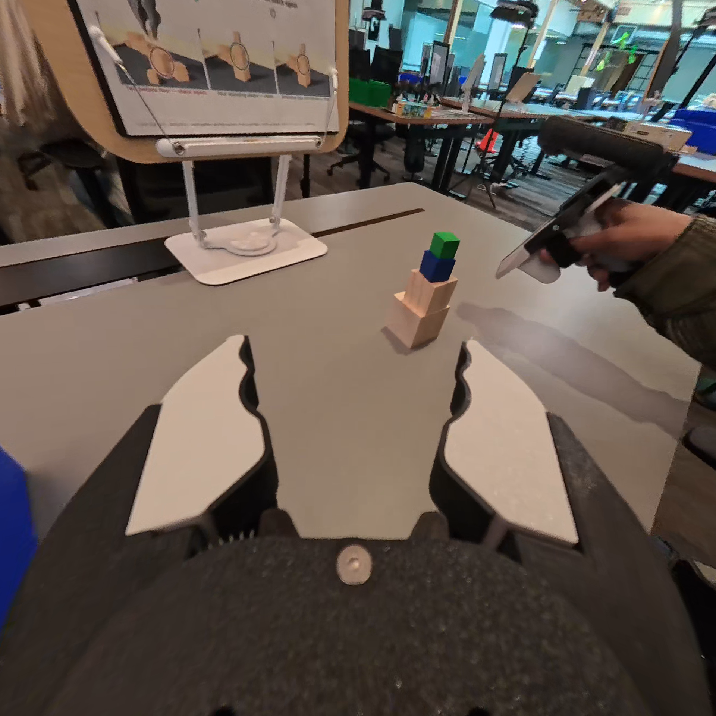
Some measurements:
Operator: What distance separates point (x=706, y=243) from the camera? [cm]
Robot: 27.4 cm
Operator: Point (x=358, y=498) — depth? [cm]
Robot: 24.7 cm
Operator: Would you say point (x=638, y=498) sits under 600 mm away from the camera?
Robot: Yes
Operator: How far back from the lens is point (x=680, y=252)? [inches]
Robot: 11.2 in
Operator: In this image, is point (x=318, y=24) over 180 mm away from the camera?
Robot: Yes
